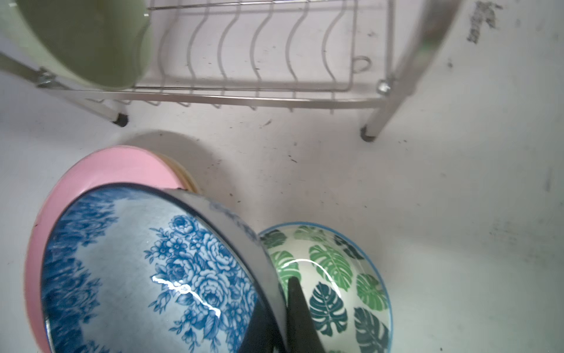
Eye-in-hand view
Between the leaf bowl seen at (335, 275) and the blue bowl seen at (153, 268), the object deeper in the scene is the leaf bowl.
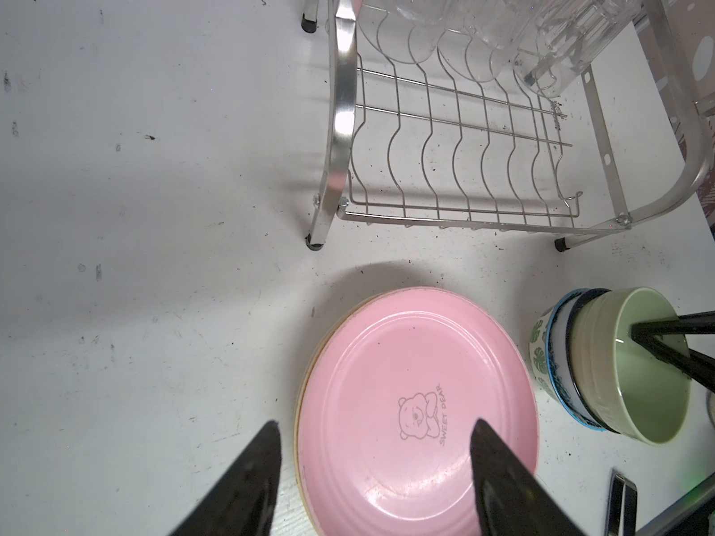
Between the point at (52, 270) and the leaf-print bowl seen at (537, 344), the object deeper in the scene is the leaf-print bowl seen at (537, 344).
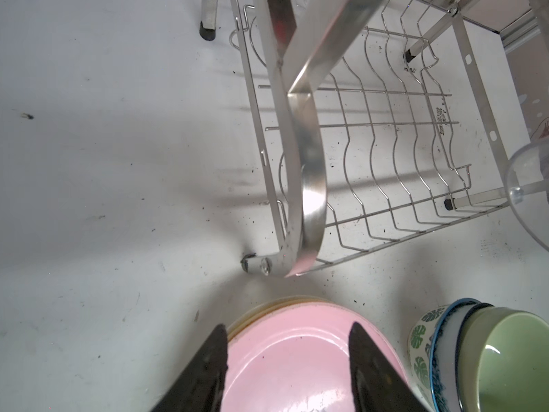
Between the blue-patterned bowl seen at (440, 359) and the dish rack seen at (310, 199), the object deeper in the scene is the blue-patterned bowl.
